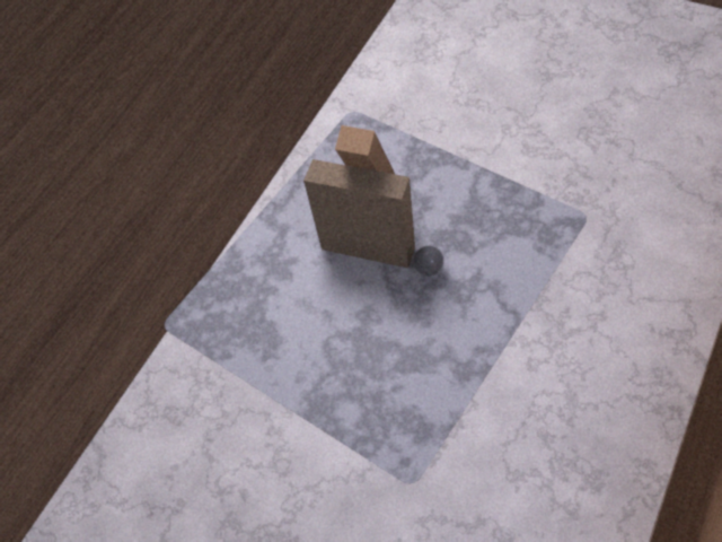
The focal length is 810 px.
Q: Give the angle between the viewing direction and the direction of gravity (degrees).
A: 33
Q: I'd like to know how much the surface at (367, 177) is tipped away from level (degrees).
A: 0
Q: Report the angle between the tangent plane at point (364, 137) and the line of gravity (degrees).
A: 70
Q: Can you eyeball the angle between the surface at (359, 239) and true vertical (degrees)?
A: 0
